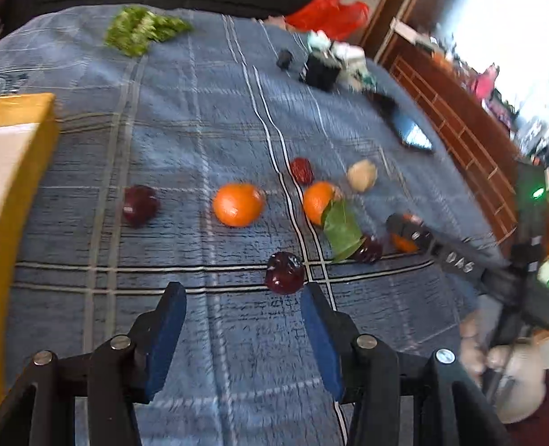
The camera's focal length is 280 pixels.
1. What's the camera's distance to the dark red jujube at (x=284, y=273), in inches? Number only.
7.0
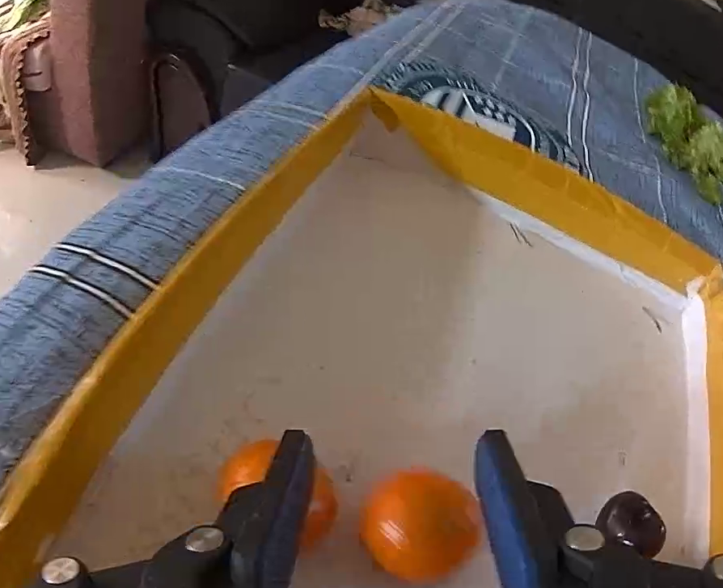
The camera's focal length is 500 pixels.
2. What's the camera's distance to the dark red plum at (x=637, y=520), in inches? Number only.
5.6
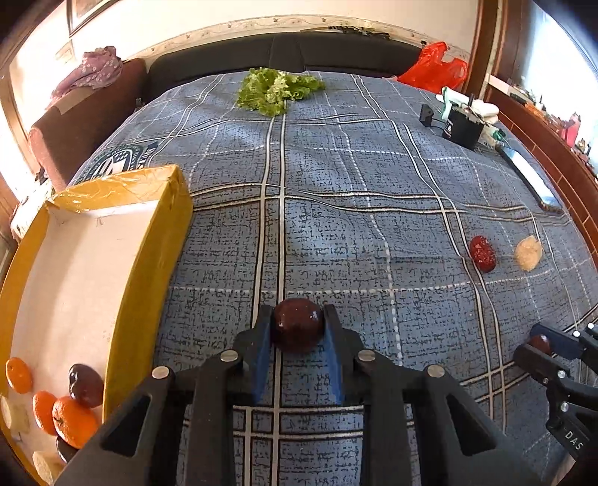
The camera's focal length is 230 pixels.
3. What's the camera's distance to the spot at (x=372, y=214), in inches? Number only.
6.6
